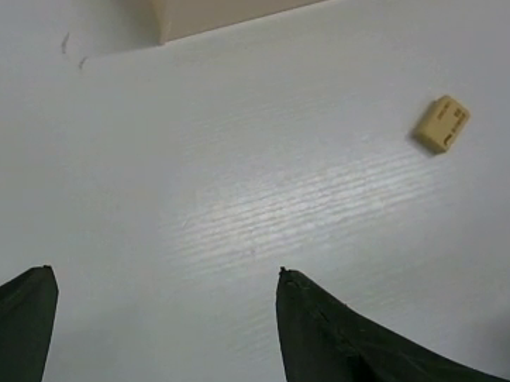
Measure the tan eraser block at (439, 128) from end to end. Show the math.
Physical size: about 3.6 cm
Edges: (428, 147), (457, 102)
Apparent size = sqrt((457 - 428)^2 + (147 - 102)^2) = 54 px
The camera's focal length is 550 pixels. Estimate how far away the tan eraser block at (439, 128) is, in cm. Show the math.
Distance = focal length * physical size / apparent size = 550 * 3.6 / 54 = 36.7 cm
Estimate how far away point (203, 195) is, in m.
0.347
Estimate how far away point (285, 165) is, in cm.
35.5
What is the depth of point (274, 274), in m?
0.346
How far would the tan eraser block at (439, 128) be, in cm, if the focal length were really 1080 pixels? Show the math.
Distance = focal length * physical size / apparent size = 1080 * 3.6 / 54 = 72.0 cm
